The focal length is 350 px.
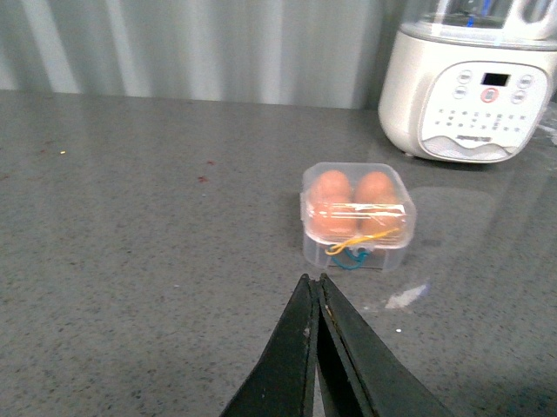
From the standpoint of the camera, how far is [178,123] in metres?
0.61

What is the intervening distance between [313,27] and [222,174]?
380 mm

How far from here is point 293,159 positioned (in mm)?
513

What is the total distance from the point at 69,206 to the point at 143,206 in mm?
81

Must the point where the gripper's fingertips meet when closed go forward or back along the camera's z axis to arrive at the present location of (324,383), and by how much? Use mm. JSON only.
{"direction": "back", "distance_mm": 20}

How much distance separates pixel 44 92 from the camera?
0.73 meters

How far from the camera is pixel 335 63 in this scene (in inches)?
26.97

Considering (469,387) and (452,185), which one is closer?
(469,387)

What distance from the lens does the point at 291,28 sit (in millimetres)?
652

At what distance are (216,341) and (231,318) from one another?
23mm

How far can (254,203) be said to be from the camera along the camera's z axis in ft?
1.34

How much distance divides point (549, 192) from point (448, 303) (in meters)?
0.30

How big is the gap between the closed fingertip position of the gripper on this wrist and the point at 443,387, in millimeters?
194

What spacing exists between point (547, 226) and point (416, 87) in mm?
235

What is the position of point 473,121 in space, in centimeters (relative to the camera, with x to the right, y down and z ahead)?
(25.9, -12.3, 45.8)

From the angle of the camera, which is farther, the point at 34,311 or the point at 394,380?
the point at 34,311

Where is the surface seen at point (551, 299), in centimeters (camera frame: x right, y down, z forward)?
(24.2, 7.6, 30.5)

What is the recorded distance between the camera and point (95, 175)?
1.460 ft

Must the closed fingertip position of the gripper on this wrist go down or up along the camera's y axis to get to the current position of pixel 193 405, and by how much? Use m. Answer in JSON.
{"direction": "down", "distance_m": 0.098}

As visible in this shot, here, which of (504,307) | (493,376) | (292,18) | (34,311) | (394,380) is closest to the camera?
(394,380)

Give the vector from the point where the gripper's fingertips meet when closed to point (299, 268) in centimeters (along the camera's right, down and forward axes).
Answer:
(1.1, 2.9, 22.0)

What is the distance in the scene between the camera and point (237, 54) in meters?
0.68

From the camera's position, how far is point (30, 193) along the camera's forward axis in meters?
0.40

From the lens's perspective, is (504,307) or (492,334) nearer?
(492,334)

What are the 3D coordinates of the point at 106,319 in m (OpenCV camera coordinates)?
(-0.132, 0.081, 0.265)

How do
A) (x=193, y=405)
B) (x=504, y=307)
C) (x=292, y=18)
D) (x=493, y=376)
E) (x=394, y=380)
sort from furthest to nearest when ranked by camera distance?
(x=292, y=18)
(x=504, y=307)
(x=493, y=376)
(x=193, y=405)
(x=394, y=380)

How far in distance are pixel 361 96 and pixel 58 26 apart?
1.988 ft
